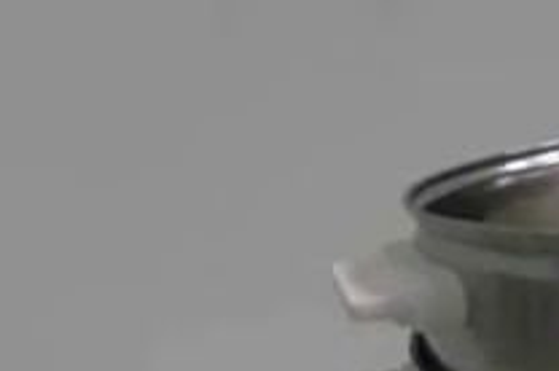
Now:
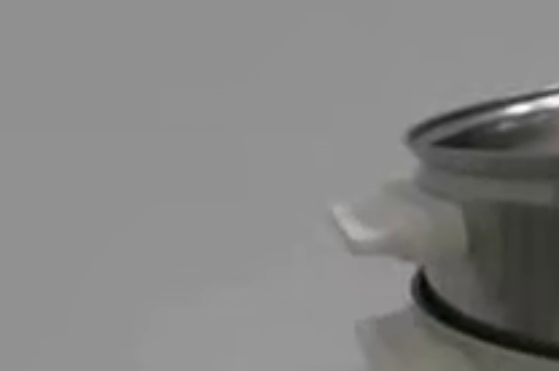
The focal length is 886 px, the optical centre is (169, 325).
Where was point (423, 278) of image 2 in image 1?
[421, 340]
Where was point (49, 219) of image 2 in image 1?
[50, 259]
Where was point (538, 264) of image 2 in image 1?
[536, 337]
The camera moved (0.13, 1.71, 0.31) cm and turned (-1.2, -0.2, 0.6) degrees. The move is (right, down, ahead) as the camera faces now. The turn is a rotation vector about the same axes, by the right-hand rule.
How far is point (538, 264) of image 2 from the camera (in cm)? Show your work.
Match in image 1: (536, 337)
Lens distortion: small
Corrected for the turn = (536, 337) rotated by (1.2, 0.2, -0.6) degrees = (540, 315)
Parallax in y = 315 − 264 = 51 px
Pixels from centre = 315 − 325 = -10 px
Depth = (focal length × move down − pixels from centre × move ahead) ÷ parallax = (886 × 1.71 − (-10) × 0.31) ÷ 51 = (1515.06 − (-3.1)) ÷ 51 = 1518.16 ÷ 51 = 29.8 cm
